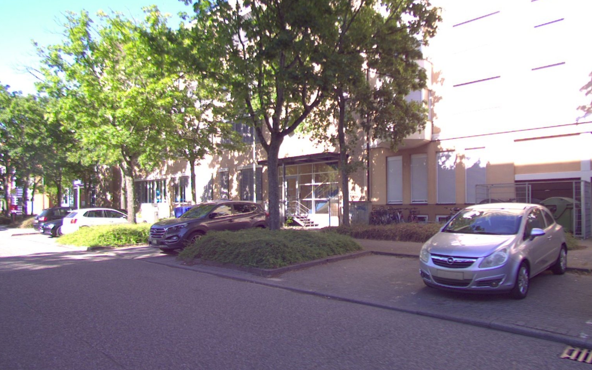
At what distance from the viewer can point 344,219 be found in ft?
63.8

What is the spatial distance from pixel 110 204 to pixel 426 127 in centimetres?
3873

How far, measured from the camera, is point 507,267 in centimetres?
565

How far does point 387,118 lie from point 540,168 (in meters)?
6.77

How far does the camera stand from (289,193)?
26839mm

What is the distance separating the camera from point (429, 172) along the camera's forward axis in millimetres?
18346

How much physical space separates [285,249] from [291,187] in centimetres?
1770

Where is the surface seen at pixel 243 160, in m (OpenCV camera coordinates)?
(-3.81, -1.71, 28.56)

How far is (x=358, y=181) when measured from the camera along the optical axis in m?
21.3

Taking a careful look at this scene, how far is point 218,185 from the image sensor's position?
101 ft

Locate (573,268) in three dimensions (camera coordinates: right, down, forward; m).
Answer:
(5.79, 1.69, 7.75)

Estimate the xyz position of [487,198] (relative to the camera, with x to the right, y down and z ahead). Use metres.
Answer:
(8.26, 0.56, 16.32)

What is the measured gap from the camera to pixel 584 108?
1416cm

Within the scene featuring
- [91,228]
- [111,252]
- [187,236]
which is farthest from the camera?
[91,228]

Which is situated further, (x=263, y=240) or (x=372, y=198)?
(x=372, y=198)

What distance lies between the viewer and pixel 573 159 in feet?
47.3

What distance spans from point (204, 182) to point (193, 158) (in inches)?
329

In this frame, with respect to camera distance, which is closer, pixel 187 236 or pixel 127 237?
pixel 187 236

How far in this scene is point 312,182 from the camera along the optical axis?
23918mm

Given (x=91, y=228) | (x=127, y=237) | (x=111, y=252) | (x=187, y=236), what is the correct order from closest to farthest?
(x=187, y=236)
(x=111, y=252)
(x=127, y=237)
(x=91, y=228)

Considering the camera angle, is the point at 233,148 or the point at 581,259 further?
the point at 233,148

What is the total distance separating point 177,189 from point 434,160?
2493cm

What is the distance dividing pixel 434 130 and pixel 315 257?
1130 cm
